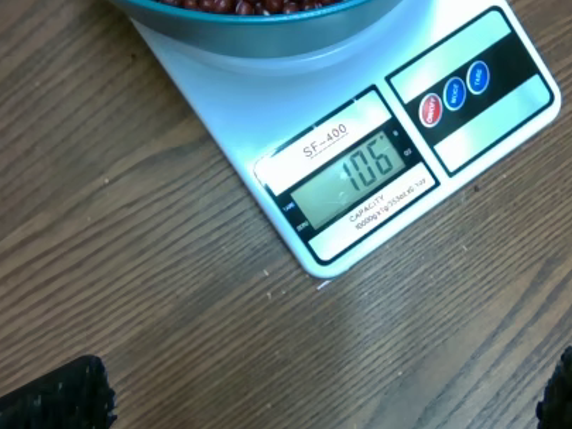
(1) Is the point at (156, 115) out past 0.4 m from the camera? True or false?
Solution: false
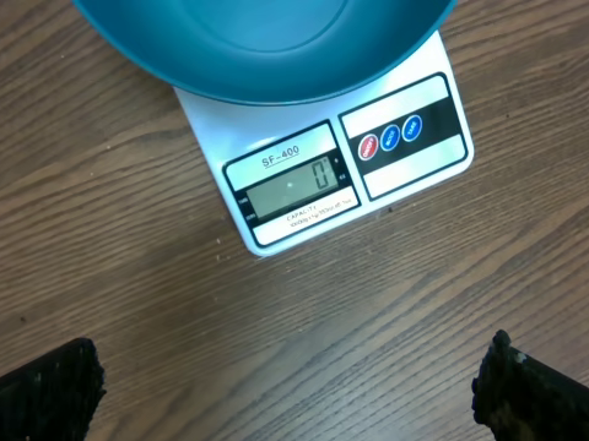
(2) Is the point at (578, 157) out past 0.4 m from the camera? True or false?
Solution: false
